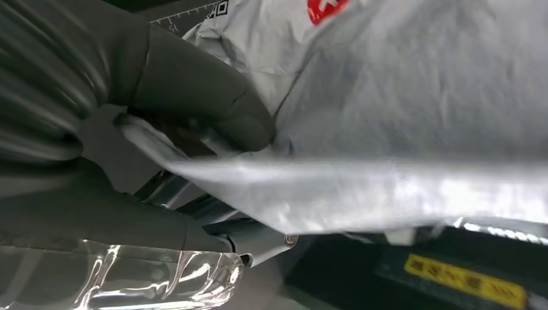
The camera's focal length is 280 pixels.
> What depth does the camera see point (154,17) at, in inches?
8.8 inches
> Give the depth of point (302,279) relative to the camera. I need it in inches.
13.2 inches
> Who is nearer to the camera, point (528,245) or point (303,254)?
point (528,245)
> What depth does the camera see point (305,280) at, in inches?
13.1 inches
